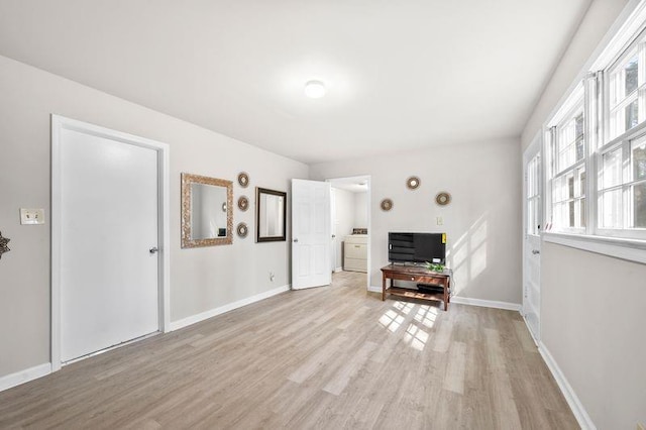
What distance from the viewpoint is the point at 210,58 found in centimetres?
201

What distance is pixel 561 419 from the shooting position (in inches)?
66.2

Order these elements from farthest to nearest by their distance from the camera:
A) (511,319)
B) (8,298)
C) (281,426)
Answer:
(511,319) → (8,298) → (281,426)

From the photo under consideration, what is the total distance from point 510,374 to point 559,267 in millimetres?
938

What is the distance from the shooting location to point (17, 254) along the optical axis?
6.74 ft

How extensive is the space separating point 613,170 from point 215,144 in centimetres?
376

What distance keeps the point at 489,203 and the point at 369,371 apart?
3.04 m

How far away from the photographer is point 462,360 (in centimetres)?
241

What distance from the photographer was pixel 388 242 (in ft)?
15.3

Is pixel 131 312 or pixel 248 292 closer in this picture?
pixel 131 312

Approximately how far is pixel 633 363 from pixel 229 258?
12.3 feet

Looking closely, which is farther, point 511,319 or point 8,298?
point 511,319

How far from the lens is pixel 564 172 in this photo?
2.14 metres

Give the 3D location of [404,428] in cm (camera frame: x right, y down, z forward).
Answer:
(49, 127, 162)

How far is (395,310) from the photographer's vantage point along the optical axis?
3.78 m

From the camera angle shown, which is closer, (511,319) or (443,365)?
(443,365)

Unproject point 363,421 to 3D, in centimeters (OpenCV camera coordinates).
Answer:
(25, 128, 168)

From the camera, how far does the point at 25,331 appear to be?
208cm

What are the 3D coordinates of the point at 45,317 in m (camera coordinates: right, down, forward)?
(-2.22, 0.82, 2.18)

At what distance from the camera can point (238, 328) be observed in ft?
10.3

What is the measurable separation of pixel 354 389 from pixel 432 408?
0.53 meters

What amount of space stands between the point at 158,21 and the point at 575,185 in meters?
3.02

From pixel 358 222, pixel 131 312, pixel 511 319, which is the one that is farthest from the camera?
pixel 358 222
